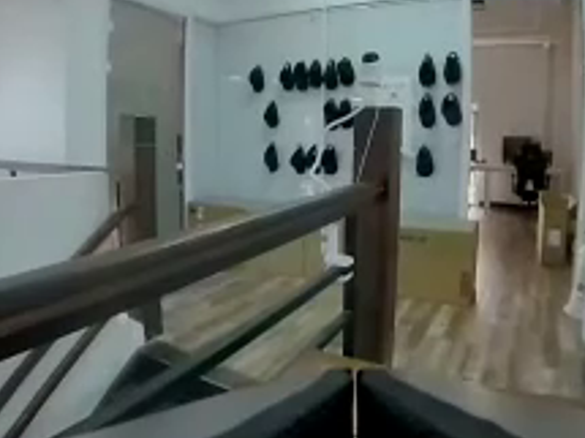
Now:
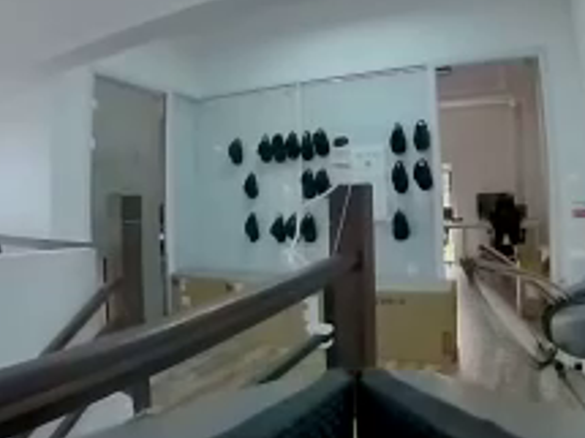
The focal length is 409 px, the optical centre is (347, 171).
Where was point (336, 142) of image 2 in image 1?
[363, 63]
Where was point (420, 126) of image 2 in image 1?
[451, 58]
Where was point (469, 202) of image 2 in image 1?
[494, 145]
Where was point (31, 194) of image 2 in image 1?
[46, 120]
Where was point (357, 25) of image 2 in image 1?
out of view
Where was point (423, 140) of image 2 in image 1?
[453, 73]
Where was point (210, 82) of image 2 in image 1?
[232, 6]
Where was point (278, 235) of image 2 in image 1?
[298, 166]
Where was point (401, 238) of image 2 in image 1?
[424, 174]
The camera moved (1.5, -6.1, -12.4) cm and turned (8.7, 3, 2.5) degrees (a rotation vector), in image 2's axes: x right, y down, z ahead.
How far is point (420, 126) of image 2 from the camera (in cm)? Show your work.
In image 1: (451, 58)
Lens distortion: small
With the camera's turn undone = (451, 58) rotated by (-8.7, -3, -2.5) degrees = (422, 120)
Disparity in y = 120 − 126 = -6 px, too small to triangulate
Depth ≈ 337.9 cm
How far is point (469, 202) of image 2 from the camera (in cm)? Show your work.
In image 1: (494, 145)
Lens distortion: small
With the camera's turn undone = (494, 145) rotated by (-8.7, -3, -2.5) degrees = (470, 201)
Disparity in x = 470 − 469 = 1 px, too small to triangulate
Depth ≈ 588.4 cm
